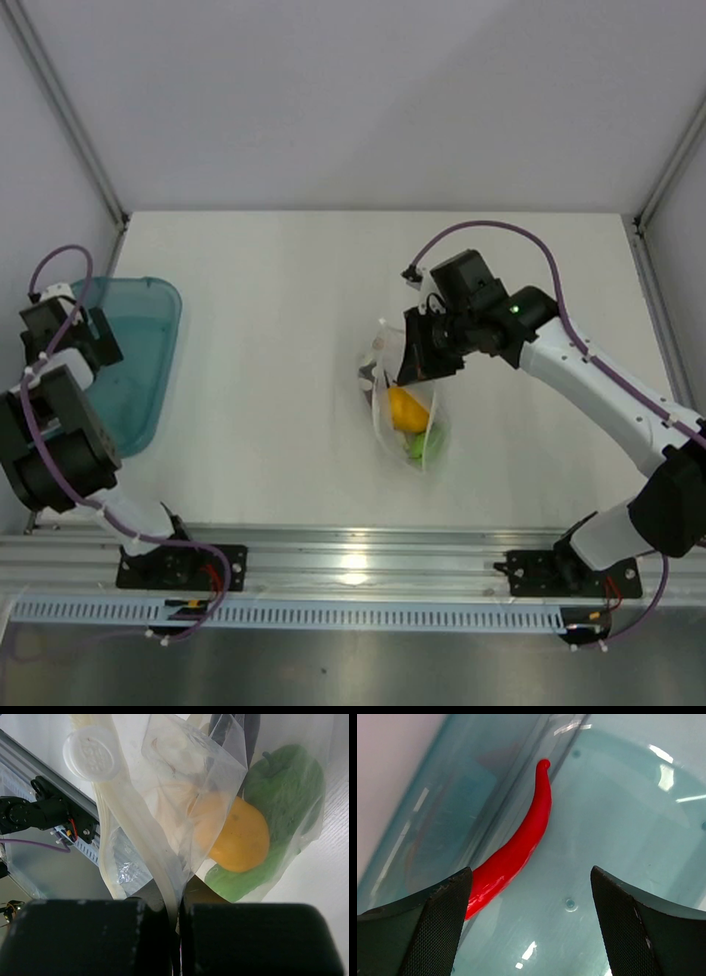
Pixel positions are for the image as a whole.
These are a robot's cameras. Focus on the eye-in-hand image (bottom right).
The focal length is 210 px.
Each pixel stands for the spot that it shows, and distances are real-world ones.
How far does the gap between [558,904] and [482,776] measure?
0.13 m

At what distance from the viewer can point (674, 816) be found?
0.578 ft

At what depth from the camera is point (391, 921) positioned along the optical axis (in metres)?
0.07

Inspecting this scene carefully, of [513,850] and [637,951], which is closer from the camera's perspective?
[637,951]

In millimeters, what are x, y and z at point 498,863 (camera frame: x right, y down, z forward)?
(-23, 15, 158)

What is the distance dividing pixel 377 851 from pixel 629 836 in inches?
8.80

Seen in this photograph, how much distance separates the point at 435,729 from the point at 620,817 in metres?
0.18

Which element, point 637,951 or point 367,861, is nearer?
point 637,951

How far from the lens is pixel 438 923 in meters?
0.10

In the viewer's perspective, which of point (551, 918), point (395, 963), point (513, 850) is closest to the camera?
point (395, 963)

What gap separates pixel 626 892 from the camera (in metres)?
0.10

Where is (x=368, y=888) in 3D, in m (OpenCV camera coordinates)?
(-0.147, 0.042, 0.191)

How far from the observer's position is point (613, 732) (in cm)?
17.9

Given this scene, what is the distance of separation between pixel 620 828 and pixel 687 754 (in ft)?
0.26

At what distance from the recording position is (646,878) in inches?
7.08

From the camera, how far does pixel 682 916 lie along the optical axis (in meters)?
0.06

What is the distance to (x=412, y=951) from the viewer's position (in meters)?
0.08
